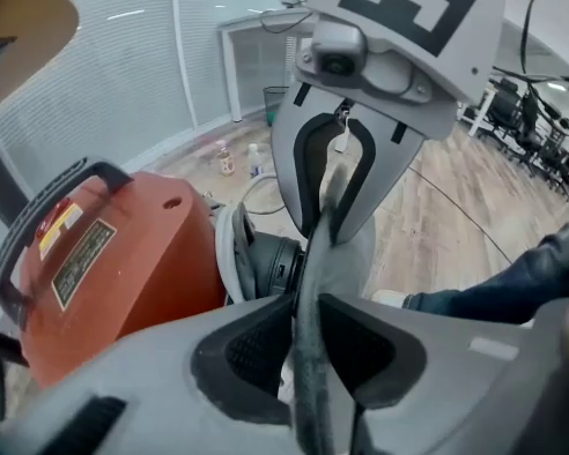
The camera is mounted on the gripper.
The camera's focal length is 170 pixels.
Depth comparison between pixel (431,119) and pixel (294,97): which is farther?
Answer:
Pixel (294,97)
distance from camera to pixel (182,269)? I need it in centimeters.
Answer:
8.7 cm
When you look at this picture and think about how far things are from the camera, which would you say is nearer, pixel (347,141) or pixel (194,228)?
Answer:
Pixel (194,228)
